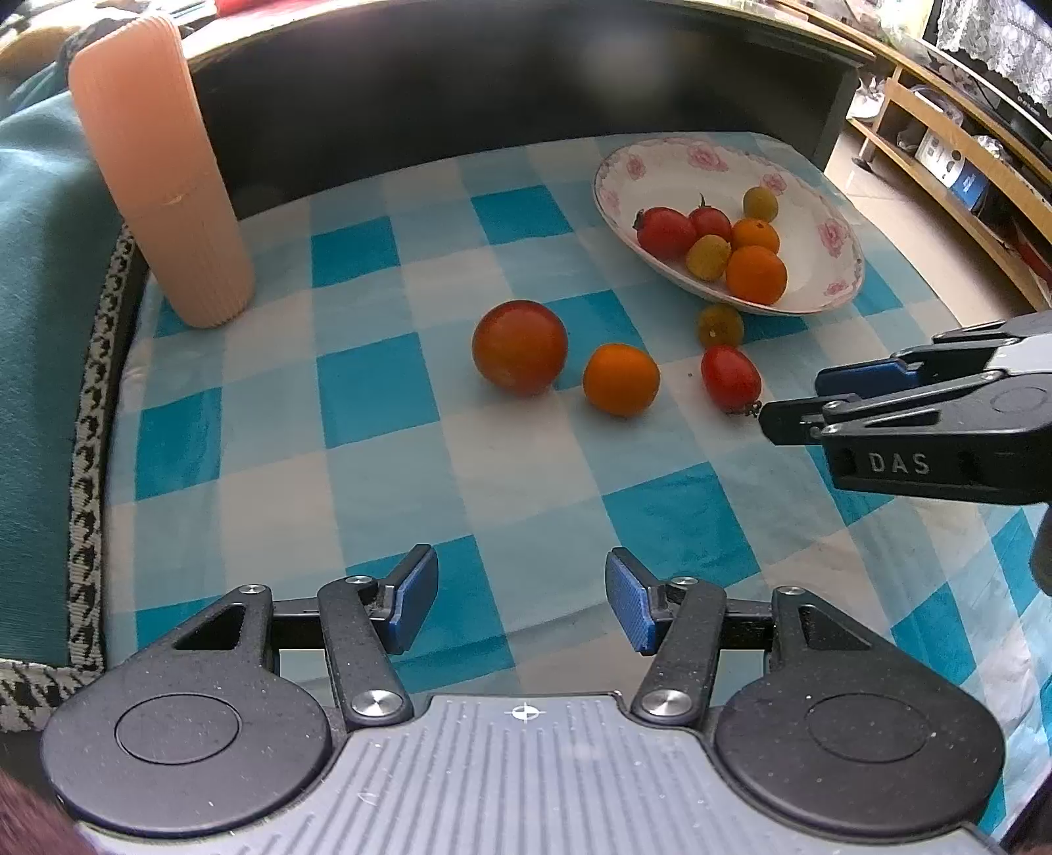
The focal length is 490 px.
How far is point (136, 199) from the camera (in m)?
0.159
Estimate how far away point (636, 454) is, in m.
0.221
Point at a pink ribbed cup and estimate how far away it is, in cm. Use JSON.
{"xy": [210, 262], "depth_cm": 21.8}
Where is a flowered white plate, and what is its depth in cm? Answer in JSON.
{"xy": [666, 170], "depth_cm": 30.9}
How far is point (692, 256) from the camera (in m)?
0.256
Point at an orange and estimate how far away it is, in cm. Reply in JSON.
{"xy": [622, 378], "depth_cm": 21.0}
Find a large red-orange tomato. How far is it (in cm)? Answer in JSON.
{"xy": [520, 339], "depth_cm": 20.8}
